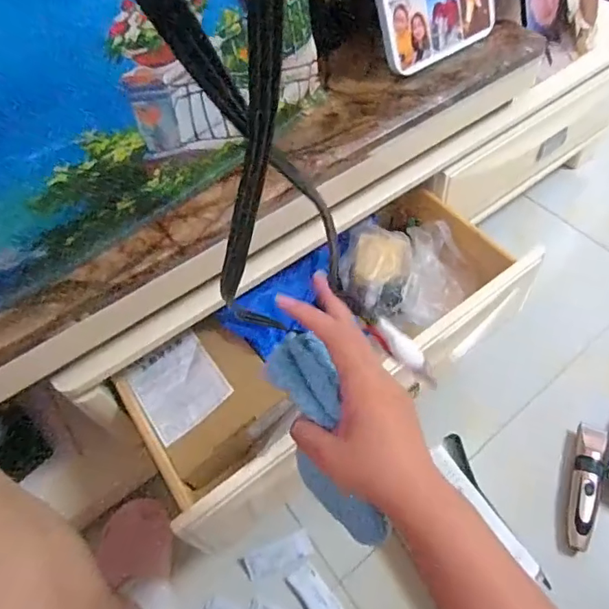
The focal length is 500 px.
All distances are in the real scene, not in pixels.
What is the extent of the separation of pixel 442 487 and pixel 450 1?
0.61 meters

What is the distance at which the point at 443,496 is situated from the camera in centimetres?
29.5

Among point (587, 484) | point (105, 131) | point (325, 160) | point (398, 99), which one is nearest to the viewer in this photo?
point (105, 131)

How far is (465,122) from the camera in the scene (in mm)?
701

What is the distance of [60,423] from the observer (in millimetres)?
743

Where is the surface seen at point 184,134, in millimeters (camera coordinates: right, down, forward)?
(-123, -177, 508)

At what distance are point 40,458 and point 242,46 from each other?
0.61m

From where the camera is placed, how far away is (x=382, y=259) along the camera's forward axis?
0.70 m

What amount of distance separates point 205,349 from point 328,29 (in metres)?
0.47

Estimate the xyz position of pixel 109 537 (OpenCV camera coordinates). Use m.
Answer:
(-0.267, 0.320, 0.741)

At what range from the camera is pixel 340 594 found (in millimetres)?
705

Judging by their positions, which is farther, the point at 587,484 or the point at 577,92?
the point at 577,92

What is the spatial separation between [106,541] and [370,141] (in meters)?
0.65

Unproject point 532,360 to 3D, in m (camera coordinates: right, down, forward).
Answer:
(0.398, 0.094, 0.845)

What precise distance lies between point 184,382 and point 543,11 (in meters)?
0.77

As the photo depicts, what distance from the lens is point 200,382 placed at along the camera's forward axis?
0.65m

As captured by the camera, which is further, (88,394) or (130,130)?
(88,394)

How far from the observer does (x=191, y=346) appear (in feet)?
2.21

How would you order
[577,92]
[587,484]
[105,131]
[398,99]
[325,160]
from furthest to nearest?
[577,92], [587,484], [398,99], [325,160], [105,131]

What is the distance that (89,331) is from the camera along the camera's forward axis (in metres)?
0.53

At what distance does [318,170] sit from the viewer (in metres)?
0.57

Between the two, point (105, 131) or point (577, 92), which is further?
point (577, 92)

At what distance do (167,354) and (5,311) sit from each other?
222 mm
